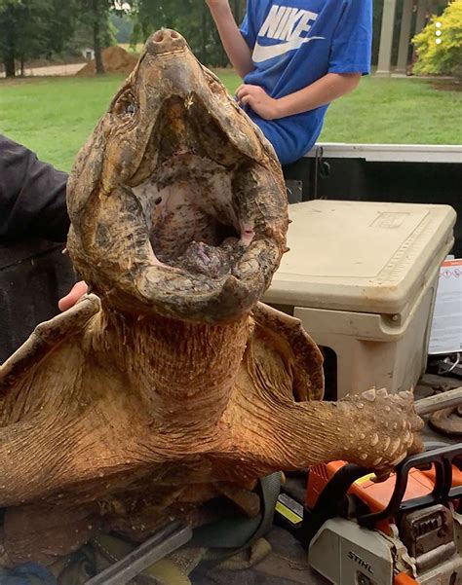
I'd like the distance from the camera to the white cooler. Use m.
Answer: 2.56
